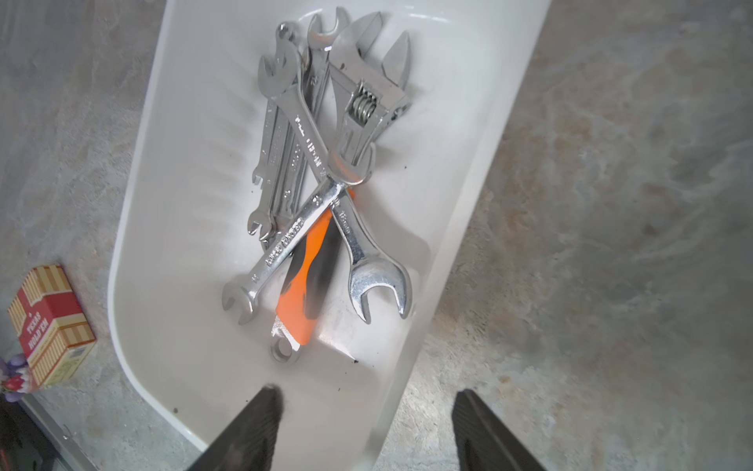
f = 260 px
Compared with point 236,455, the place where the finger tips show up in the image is higher.
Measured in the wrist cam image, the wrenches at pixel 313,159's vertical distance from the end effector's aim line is 5.8 cm up.
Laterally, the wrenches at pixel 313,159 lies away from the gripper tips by 3.6 cm to the left.
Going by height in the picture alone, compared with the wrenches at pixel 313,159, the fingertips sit lower.
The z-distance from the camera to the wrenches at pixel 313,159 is 16.7 cm.
